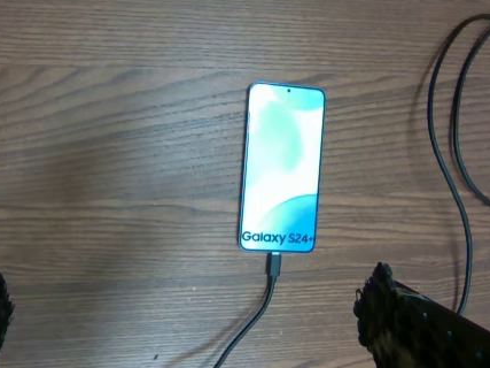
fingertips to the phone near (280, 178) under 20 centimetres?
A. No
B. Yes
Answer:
A
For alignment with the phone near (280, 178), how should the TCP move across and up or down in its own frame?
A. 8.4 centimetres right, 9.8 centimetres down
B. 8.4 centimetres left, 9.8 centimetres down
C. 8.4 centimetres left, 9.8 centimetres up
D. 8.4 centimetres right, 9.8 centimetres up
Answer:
A
